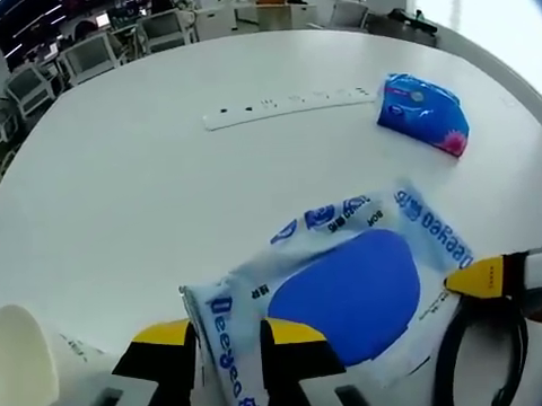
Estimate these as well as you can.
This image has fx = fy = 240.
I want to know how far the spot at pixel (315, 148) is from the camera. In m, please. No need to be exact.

0.25 meters.

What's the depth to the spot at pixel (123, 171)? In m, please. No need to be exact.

0.23 meters.

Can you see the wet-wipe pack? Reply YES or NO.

YES.

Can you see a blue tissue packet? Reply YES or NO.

YES.

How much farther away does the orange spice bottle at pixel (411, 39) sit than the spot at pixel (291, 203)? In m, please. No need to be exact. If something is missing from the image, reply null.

null

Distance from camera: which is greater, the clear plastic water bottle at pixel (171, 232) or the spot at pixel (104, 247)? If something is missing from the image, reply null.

null

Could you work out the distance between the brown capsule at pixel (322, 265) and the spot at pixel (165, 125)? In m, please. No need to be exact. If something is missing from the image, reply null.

null

